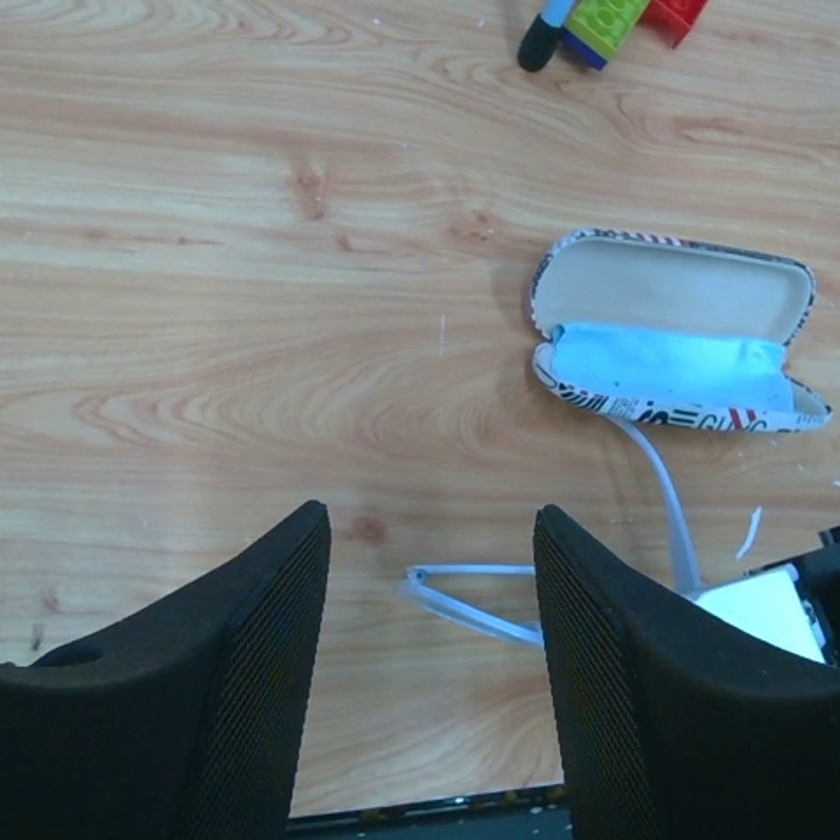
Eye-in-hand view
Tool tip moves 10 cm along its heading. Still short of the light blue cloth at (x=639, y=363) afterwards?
yes
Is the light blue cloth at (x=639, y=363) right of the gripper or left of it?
right
